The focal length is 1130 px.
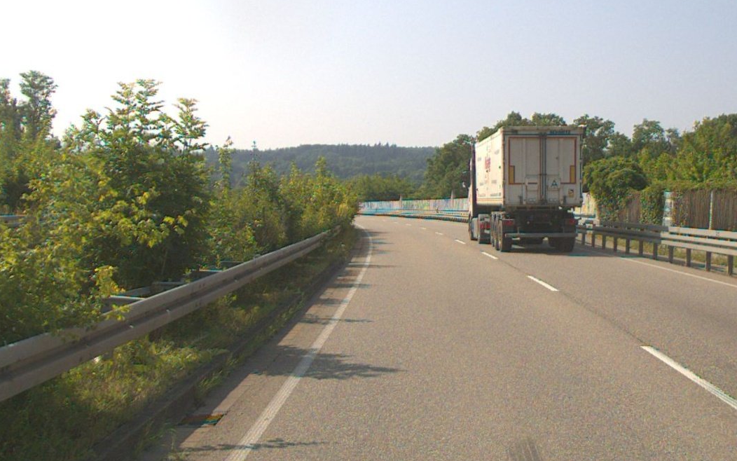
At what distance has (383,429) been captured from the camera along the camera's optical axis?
7977 millimetres

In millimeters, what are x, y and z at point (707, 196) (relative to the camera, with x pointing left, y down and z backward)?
(-11775, -1116, -38530)

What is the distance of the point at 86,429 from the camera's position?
7.13 meters

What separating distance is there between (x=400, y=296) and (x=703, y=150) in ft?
92.3

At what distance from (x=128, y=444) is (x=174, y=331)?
495cm

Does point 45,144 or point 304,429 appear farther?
point 45,144

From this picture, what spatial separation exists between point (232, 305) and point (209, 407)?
6.61m

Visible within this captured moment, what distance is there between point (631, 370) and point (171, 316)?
14.0 feet

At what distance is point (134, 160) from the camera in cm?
1212

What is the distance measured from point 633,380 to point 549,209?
25358 millimetres

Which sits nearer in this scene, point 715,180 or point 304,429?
point 304,429

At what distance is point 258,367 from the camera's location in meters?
11.0

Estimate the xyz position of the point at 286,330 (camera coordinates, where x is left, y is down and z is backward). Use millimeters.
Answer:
(1008, 1187, -14248)

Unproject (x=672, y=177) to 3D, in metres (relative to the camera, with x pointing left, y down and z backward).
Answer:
(-12.08, -1.99, -44.15)

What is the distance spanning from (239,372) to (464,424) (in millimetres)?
3325

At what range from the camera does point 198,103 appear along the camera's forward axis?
12.5 metres

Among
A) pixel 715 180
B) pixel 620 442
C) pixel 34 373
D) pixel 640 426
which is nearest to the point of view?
pixel 34 373

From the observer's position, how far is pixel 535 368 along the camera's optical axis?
35.0 feet

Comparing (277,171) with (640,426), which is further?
(277,171)

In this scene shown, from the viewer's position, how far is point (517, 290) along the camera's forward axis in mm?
19720

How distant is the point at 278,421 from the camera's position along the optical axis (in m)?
8.29

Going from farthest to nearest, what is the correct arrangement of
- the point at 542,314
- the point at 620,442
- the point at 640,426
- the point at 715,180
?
the point at 715,180
the point at 542,314
the point at 640,426
the point at 620,442

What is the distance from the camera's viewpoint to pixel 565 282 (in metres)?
21.7
